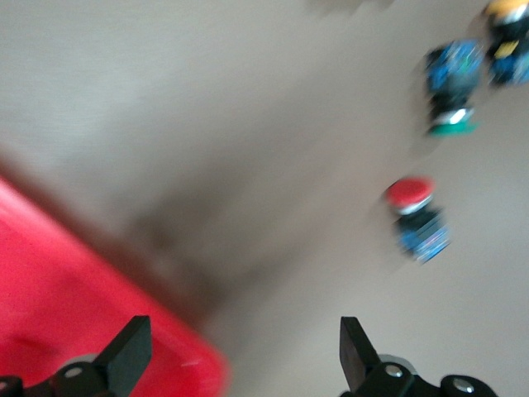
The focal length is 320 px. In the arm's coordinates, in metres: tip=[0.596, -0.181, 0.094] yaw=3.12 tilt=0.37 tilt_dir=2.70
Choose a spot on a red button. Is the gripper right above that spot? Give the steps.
Red button: pixel (407, 192)
Spot straight below the gripper: (211, 252)
Error right in the image: about 0.185 m
Error up in the image: about 0.034 m
Image right, in the arm's axes = (cos(yaw), sin(yaw)) = (cos(3.12), sin(3.12)) = (-1.000, 0.022)
Image up, in the arm's axes = (-sin(yaw), cos(yaw)) = (-0.022, -1.000)
Move = error right * image right + error up * image up = 0.185 * (-1.000, 0.022) + 0.034 * (-0.022, -1.000) = (-0.186, -0.030) m
Goal = tip + move = (0.596, -0.181) + (-0.186, -0.030) = (0.410, -0.211) m
Distance to move = sqrt((-0.186)^2 + (-0.030)^2) = 0.188 m
Lined up (within 0.02 m)? 0.188 >= 0.02, so no
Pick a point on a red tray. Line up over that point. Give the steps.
Red tray: pixel (67, 302)
Spot straight below the gripper: (211, 252)
Error right in the image: about -0.105 m
Error up in the image: about -0.020 m
Image right, in the arm's axes = (cos(yaw), sin(yaw)) = (cos(3.12), sin(3.12)) = (-1.000, 0.022)
Image up, in the arm's axes = (-sin(yaw), cos(yaw)) = (-0.022, -1.000)
Move = error right * image right + error up * image up = -0.105 * (-1.000, 0.022) + (-0.020) * (-0.022, -1.000) = (0.105, 0.018) m
Goal = tip + move = (0.596, -0.181) + (0.105, 0.018) = (0.701, -0.163) m
Distance to move = sqrt(0.105^2 + 0.018^2) = 0.107 m
Already lined up (within 0.02 m)? 0.107 >= 0.02, so no
